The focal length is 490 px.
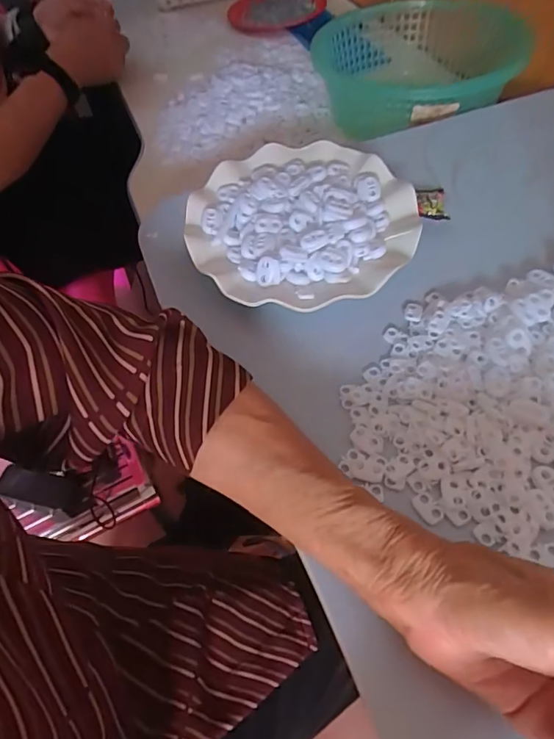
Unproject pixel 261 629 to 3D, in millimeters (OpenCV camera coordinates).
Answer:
(-13, 220, 416)

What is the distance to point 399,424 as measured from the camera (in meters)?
0.31

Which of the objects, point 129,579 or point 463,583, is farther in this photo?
point 129,579

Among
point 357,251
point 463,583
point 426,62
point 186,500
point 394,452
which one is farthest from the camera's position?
point 186,500

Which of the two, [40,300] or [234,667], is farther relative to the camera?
[234,667]

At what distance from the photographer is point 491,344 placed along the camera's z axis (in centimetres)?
32.8

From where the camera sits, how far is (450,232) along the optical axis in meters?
0.49

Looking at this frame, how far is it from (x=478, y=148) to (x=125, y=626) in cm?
51.2

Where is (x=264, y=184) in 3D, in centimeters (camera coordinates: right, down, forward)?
(-1.0, -15.1, 40.2)

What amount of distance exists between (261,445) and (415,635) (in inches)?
4.47

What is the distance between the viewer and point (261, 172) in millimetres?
423

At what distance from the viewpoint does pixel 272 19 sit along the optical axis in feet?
2.62

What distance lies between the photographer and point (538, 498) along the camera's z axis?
0.901ft

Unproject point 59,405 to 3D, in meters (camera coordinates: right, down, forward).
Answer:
(-0.120, 0.020, 0.271)

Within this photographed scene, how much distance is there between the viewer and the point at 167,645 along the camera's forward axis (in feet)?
1.23

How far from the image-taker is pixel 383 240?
14.88 inches

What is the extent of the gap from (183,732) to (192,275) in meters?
0.32

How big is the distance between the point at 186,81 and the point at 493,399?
0.68 m

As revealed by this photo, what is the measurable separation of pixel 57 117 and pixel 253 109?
274 millimetres

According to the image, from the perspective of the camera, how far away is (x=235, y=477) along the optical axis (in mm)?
268

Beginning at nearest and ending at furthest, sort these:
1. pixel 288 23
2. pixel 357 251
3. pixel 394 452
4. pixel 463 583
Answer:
pixel 463 583 < pixel 394 452 < pixel 357 251 < pixel 288 23

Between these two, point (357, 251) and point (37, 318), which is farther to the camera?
point (357, 251)

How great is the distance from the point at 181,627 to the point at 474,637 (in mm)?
262
